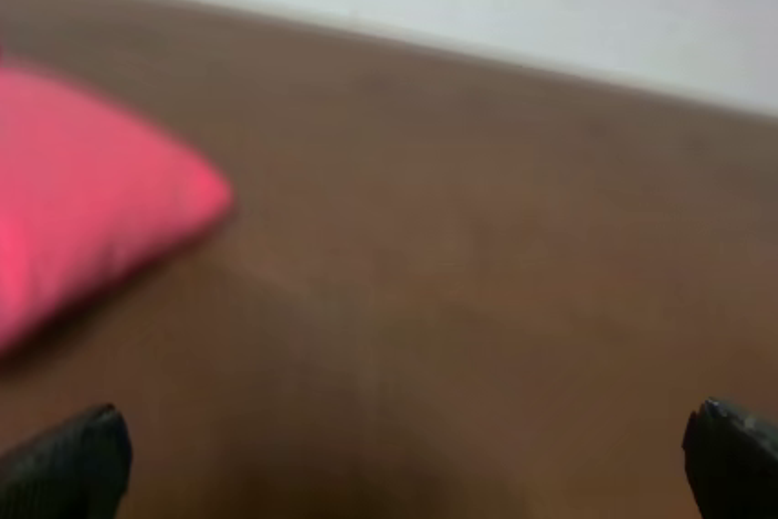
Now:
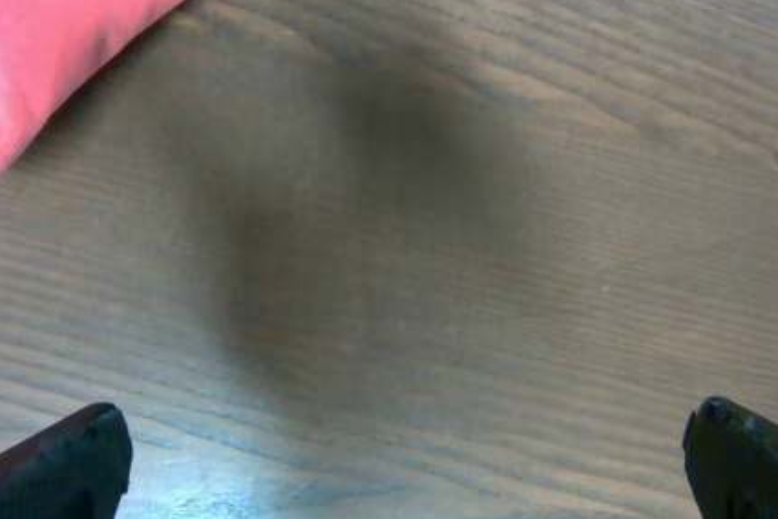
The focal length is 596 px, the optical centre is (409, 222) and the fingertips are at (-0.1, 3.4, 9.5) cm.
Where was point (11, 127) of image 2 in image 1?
[18, 301]
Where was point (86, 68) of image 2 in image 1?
[92, 278]
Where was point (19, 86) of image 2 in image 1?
[33, 269]
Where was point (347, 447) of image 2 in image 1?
out of view
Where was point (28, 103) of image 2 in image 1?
[38, 284]
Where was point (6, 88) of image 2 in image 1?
[22, 269]
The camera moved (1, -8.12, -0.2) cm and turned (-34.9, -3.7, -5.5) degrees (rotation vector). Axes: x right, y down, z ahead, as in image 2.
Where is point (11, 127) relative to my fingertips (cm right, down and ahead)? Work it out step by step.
In image 1: (18, 301)
Lens distortion: small
With the camera's turn undone = (18, 301) rotated by (34.9, 3.7, 5.5) degrees = (36, -124)
Disparity in y = -124 - 127 = -251 px
Pixels from centre = -124 - 222 = -346 px
Depth = (focal length * move down - pixels from centre * move ahead) / disparity = (596 * (-8.12) - (-346) * (-0.2)) / (-251) = (-4839.52 - 69.2) / (-251) = -4908.72 / (-251) = 19.6 cm
Right of the camera: about -13.3 cm
Down from the camera: about -3.2 cm
Offset = (right, down, depth) - fingertips = (-13.3, -3.2, 19.6) - (-0.1, 3.4, 9.5) = (-13.2, -6.6, 10.1) cm
If I closed now, would that point be between the fingertips? no
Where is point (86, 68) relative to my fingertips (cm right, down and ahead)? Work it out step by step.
In image 1: (92, 278)
Lens distortion: small
With the camera's turn undone = (92, 278) rotated by (34.9, 3.7, 5.5) degrees = (110, -146)
Disparity in y = -146 - 68 = -214 px
Pixels from centre = -146 - 222 = -368 px
Depth = (focal length * move down - pixels from centre * move ahead) / disparity = (596 * (-8.12) - (-368) * (-0.2)) / (-214) = (-4839.52 - 73.6) / (-214) = -4913.12 / (-214) = 23.0 cm
Right of the camera = (x - centre x) * depth / focal length = (86 - 409) * 23.0 / 596 = -12.5 cm
Down from the camera = (y - centre y) * depth / focal length = (68 - 222) * 23.0 / 596 = -5.9 cm
Offset = (right, down, depth) - fingertips = (-12.5, -5.9, 23.0) - (-0.1, 3.4, 9.5) = (-12.4, -9.3, 13.5) cm
If I closed now, would that point be between the fingertips? no
